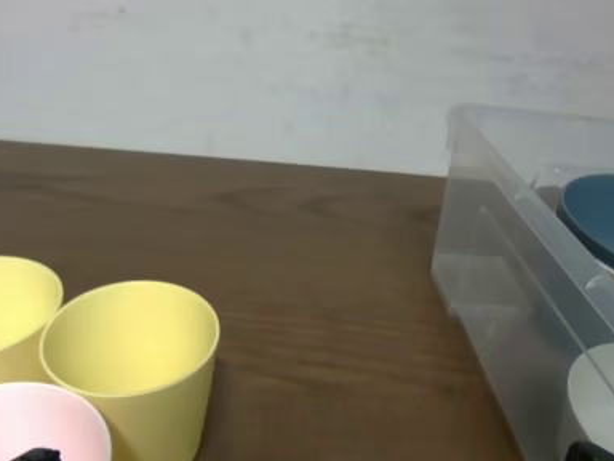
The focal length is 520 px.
**Question:** Would the yellow cup near (x=131, y=336) turn out too wide for fingers spreading to 10 cm? (Y/N)
**Answer:** N

**Question:** With the wrist camera held in place, toward which side should the yellow cup near (x=131, y=336) be moved to centre it horizontally in the image?
**Answer:** right

